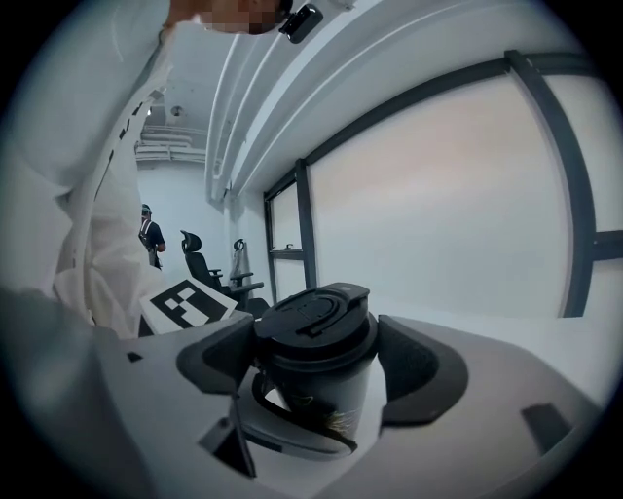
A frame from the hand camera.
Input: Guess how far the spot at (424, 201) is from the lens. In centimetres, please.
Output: 61.9
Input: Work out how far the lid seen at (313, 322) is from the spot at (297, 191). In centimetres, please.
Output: 147.4
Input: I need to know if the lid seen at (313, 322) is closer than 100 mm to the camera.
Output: Yes.
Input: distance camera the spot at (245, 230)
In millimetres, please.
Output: 2120
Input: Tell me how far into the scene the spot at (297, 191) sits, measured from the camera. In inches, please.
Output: 55.8
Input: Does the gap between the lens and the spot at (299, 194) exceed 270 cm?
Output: No.
